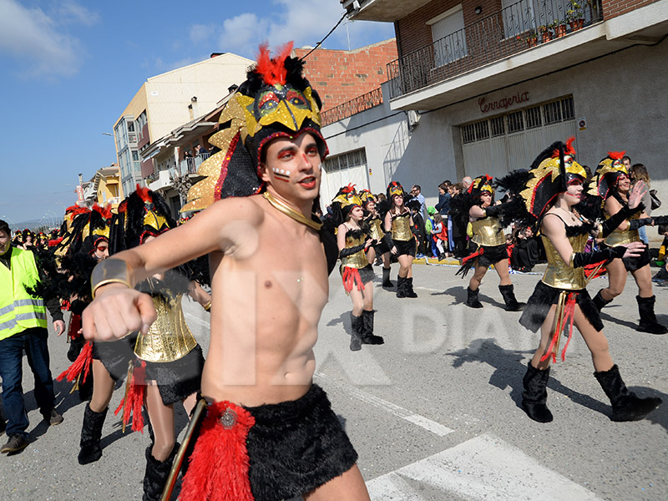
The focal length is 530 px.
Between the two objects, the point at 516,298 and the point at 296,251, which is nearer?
the point at 296,251

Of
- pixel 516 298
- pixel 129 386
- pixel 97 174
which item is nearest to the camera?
pixel 129 386

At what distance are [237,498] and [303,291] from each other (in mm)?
773

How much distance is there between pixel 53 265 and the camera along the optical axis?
510 cm

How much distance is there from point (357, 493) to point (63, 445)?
381 cm

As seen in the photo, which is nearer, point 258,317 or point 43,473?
point 258,317

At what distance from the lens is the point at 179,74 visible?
42.0m

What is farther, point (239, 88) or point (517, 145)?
point (517, 145)

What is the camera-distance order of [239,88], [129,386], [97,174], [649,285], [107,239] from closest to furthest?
1. [239,88]
2. [129,386]
3. [107,239]
4. [649,285]
5. [97,174]

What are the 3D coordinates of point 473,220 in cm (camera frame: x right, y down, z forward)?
(218, -46, 839)

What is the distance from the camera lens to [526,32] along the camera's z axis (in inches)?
507

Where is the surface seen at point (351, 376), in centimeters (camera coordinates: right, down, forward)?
(18, 132, 560)

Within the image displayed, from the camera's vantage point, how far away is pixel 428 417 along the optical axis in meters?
4.33

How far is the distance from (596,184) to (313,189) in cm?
641

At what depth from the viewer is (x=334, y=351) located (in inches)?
257

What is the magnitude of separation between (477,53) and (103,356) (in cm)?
1341

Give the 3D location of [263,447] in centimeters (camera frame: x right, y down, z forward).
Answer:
(-26, 74, 199)

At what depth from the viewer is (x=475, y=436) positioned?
393 cm

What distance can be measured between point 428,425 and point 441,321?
3465 millimetres

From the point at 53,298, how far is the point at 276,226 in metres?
3.83

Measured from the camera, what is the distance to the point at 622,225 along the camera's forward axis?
618 cm

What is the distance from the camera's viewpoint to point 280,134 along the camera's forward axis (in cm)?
209

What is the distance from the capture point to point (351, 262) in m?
7.00
